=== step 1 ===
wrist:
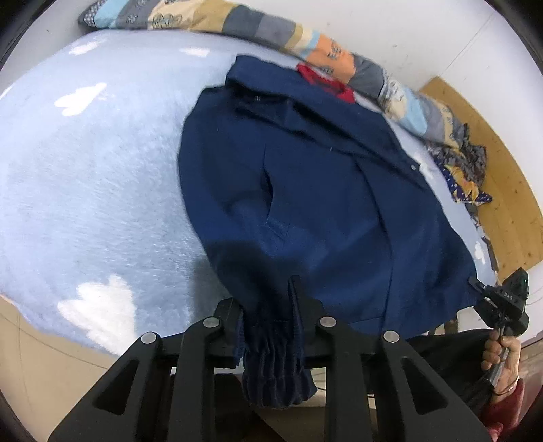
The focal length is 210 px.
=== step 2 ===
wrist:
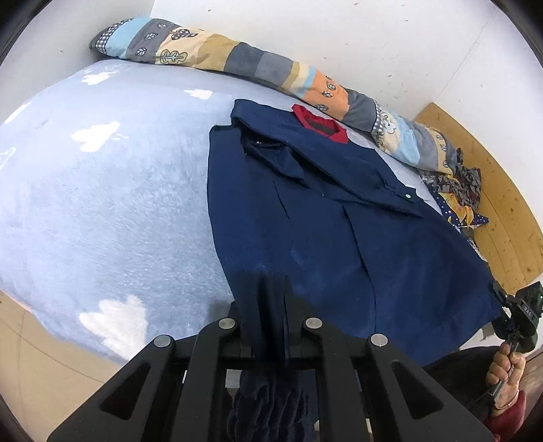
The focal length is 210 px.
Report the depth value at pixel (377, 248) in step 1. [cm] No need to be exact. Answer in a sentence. The camera is 22 centimeters from pixel (377, 248) in step 1.
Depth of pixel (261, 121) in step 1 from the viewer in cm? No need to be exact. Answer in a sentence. I'd estimate 25 centimeters.
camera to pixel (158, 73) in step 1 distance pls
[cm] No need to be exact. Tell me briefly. Close to 25 centimeters.
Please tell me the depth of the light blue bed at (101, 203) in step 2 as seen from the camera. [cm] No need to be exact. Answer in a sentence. It's about 19 centimeters away.
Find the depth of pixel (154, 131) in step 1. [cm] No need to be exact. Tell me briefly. Around 19 centimeters.
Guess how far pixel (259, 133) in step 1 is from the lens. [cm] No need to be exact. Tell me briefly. About 23 centimeters from the camera.
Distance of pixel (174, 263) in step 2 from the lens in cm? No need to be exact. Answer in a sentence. It's about 19 centimeters away.
